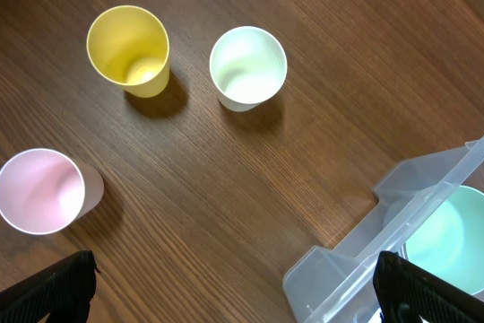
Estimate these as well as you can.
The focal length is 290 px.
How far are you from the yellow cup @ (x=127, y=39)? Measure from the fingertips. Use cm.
30.0 centimetres
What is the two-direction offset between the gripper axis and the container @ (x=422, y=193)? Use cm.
Right: 16.8 centimetres, down: 6.7 centimetres
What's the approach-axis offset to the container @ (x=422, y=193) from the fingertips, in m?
0.150 metres
